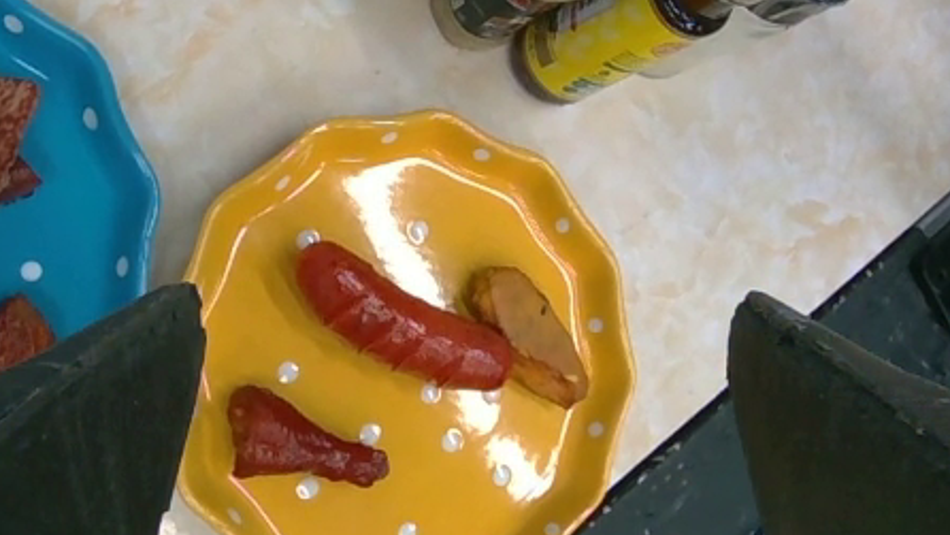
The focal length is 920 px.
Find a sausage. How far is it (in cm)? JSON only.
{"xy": [437, 346], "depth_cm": 34.5}
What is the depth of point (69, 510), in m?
0.100
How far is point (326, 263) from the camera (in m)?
0.336
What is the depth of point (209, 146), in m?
0.358
